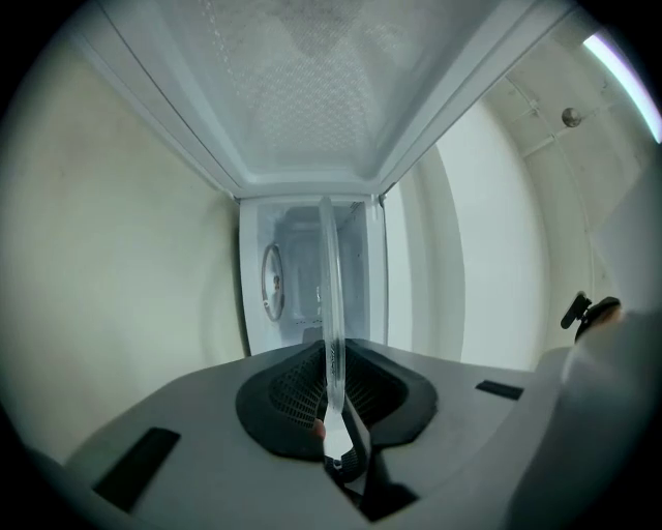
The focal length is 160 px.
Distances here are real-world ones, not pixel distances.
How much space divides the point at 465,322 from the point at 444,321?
11.5 centimetres

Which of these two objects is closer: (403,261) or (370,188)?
(370,188)

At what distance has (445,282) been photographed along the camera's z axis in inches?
24.66

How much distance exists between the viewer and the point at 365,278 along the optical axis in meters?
0.26

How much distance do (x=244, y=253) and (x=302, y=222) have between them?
239 mm

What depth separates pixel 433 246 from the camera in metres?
0.69

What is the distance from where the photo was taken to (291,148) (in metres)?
0.14

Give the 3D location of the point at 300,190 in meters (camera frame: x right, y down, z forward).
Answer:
(-0.048, -0.109, 0.218)

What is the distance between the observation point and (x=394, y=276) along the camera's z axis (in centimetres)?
65.8

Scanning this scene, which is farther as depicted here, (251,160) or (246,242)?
(246,242)

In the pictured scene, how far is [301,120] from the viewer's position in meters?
0.11

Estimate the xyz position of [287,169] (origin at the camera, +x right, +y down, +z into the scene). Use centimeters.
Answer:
(-5.8, -12.1, 17.7)

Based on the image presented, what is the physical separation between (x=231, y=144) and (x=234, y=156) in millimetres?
19

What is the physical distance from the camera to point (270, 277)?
316mm

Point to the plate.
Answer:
(331, 311)

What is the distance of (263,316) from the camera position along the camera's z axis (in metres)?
0.24

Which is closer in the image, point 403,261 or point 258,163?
point 258,163

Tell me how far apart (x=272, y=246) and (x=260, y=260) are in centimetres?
9.6
